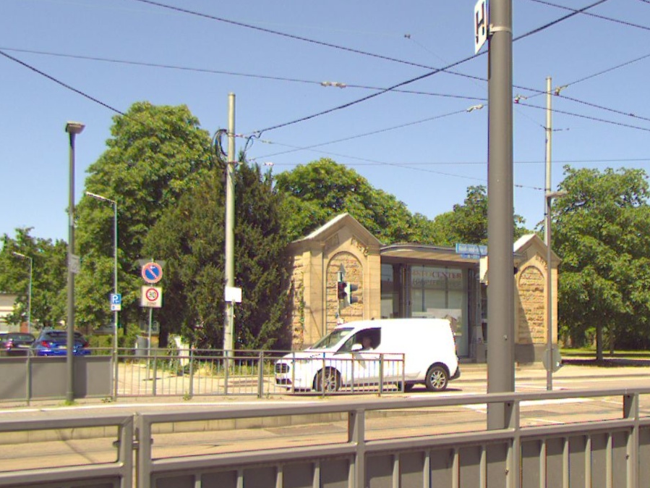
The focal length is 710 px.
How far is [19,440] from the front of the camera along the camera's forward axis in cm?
933

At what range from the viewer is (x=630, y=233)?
32.4m

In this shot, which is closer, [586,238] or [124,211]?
[586,238]

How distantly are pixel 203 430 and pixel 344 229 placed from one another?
50.2ft

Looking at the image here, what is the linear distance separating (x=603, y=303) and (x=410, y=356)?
19.3 meters

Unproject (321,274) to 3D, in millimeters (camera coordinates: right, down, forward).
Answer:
(-116, 1016, 24472)

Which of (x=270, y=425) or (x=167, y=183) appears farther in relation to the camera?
(x=167, y=183)

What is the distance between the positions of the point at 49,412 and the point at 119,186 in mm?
29605

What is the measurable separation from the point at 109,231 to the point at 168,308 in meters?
15.2

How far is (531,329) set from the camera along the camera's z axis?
2933 cm

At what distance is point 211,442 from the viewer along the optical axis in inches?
365

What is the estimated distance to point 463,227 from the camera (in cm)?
4229

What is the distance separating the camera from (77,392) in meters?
12.5

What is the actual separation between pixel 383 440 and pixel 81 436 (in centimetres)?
414

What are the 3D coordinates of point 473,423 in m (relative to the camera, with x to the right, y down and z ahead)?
(2.36, 2.73, 11.04)

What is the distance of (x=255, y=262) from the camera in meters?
24.4

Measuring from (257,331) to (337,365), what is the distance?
9481mm

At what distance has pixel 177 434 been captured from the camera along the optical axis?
9834 millimetres

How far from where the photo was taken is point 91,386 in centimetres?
1263

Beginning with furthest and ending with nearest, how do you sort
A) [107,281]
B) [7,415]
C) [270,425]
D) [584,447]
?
1. [107,281]
2. [270,425]
3. [7,415]
4. [584,447]

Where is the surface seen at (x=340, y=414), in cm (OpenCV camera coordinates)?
(26, 283, 1209)

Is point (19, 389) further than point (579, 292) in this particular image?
No

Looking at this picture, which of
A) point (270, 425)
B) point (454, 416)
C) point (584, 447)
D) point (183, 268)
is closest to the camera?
point (584, 447)
